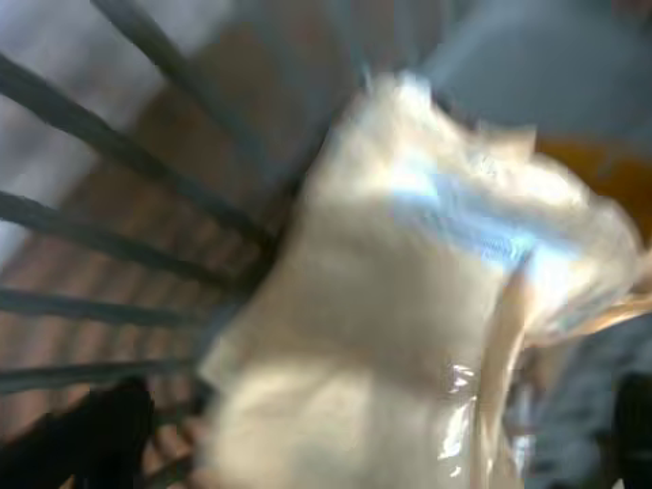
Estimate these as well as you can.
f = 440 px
What distance separates the spot at <167, 139> from the camera? Measure in centimetres. Digits only.
22.1

Which one is more in the foreground, the spot at <360, 42> or the spot at <586, 272>?
spot at <586, 272>

Based on this photo, what's the distance between the spot at <586, 272> and the spot at <442, 136>? Measure in centimetres. Digits only.
10.7

